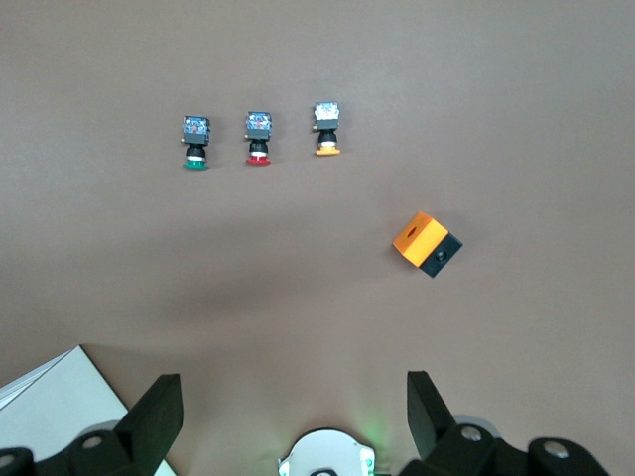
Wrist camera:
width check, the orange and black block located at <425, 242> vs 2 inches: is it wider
yes

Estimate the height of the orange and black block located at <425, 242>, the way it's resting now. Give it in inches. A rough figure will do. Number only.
3

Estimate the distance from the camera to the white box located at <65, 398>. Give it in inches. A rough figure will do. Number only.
23

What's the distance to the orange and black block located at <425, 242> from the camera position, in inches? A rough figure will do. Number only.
23

